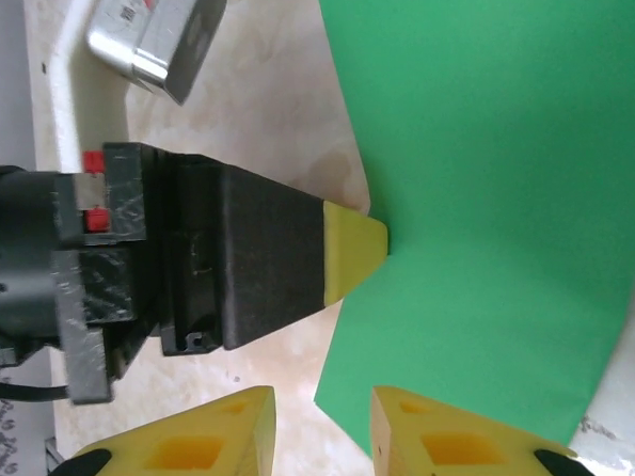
Distance from pixel [576, 94] to pixel [608, 409] in mm? Leave out the unit.
Answer:
90
Give an estimate of the distance between pixel [346, 203] and pixel [291, 205]. [mm] Leave out the unit.
Answer:
60
What distance is pixel [120, 229] from the camera at in mm? Leave out the unit.
Answer:
97
camera to pixel [617, 304] distance pls
[mm] Leave out the unit.
Answer:
114
For this image, is pixel [190, 195] less than 200 millimeters away from the camera? Write 1 for yes and 0 for no.
Answer:
1
